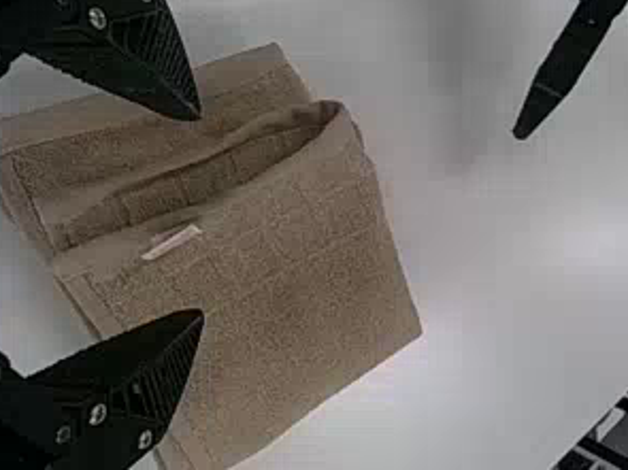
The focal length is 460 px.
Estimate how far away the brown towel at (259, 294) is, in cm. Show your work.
True size ≈ 19.1 cm
Opposite edges: (156, 125), (323, 399)
Size in pixels = √((323 − 156)² + (399 − 125)²) = 321 px
Distance from the camera = focal length × true size ÷ size in pixels = 460 × 19.1 ÷ 321 = 27.4 cm
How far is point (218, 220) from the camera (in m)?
0.249
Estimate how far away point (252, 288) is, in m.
0.264
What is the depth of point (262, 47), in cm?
26.2
